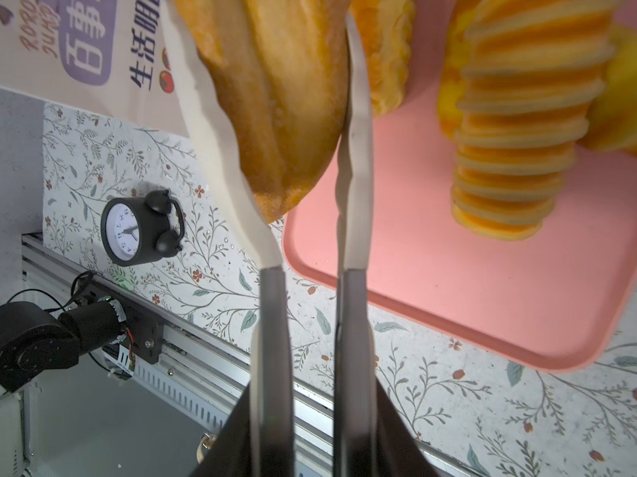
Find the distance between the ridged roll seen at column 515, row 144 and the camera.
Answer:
15.2 centimeters
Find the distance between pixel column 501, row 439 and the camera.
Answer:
23.6 centimeters
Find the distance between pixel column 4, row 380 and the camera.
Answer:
29.1 centimeters
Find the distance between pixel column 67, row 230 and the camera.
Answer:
46.4 centimeters
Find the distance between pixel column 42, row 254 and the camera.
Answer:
50.7 centimeters
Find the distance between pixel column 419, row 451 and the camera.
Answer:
7.0 centimeters
